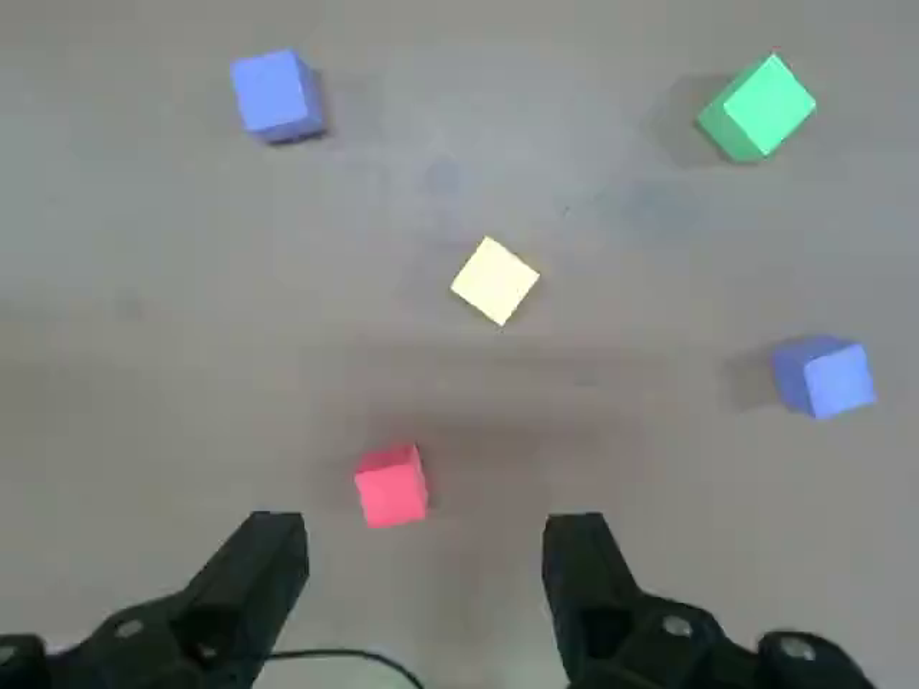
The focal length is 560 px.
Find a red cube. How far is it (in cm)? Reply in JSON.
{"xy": [391, 477], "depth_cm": 56.1}
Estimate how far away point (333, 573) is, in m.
0.651
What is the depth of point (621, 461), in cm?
61.7
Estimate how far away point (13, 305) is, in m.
0.598
